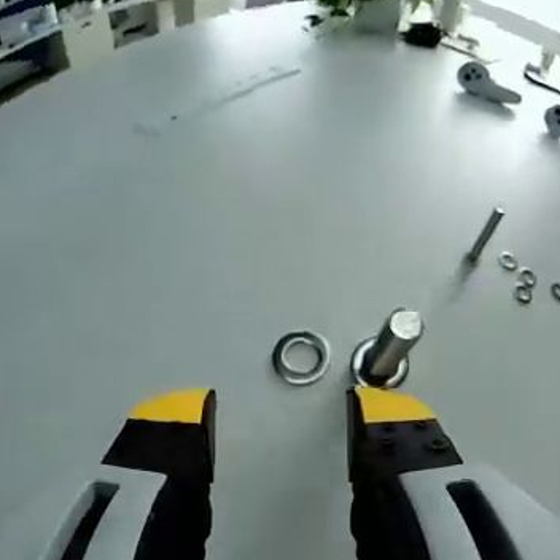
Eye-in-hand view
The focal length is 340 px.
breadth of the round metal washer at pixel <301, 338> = 0.036 meters
